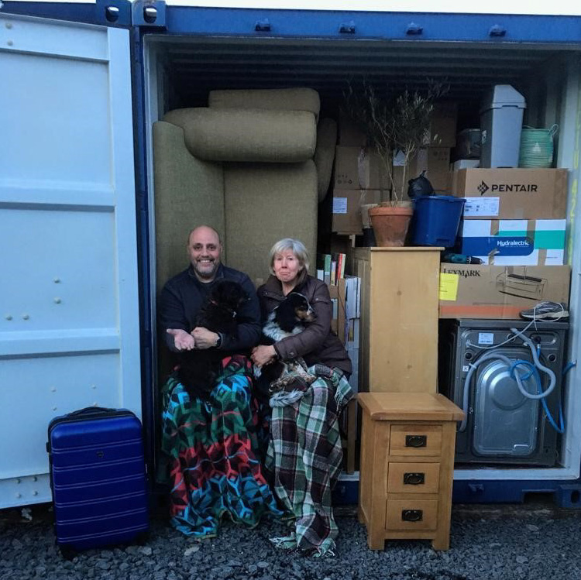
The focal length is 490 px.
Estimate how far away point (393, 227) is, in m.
3.000
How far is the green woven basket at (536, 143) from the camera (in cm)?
308.2
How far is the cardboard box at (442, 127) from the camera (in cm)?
351.4
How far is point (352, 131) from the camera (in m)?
3.525
